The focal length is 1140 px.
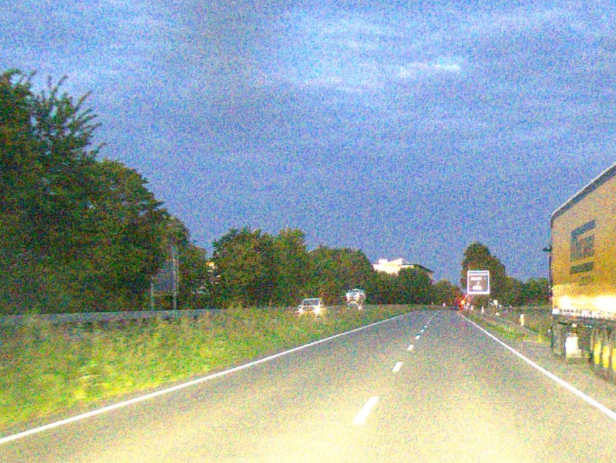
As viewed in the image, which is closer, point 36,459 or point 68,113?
point 36,459

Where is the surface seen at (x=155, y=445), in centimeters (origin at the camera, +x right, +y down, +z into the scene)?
(-157, 212, 1215)

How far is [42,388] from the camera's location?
631 inches

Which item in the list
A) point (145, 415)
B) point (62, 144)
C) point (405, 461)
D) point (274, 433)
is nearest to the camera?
point (405, 461)

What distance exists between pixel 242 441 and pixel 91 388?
5.62 meters

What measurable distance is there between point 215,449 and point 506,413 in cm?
539

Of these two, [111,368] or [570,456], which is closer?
[570,456]

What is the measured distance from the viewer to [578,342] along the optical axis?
28232 millimetres

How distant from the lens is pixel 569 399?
1821 cm

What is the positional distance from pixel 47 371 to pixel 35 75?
40.8m

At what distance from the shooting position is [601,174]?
22.4 metres

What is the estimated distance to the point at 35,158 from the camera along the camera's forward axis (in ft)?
165

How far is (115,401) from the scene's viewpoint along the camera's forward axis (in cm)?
1772

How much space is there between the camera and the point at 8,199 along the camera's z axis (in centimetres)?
4867

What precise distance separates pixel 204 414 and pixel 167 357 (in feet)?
20.3

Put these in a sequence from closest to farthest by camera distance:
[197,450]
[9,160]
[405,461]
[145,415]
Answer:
[405,461] → [197,450] → [145,415] → [9,160]

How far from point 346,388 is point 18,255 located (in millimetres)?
34903

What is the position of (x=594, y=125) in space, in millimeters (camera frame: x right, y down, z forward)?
(4789, -1714, 18884)

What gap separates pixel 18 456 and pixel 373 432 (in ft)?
13.2

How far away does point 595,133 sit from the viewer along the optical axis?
1890cm

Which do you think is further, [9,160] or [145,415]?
[9,160]

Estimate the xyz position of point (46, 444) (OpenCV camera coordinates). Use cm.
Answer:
(-267, 210, 1218)

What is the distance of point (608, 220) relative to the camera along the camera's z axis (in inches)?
849
